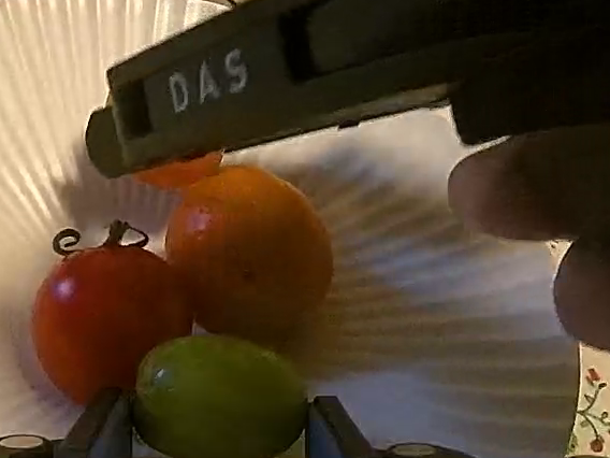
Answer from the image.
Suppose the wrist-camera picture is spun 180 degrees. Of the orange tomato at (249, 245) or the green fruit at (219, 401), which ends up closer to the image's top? the green fruit
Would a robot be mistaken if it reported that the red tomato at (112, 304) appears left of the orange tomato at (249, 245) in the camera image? no
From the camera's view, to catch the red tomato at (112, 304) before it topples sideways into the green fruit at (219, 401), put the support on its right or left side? right
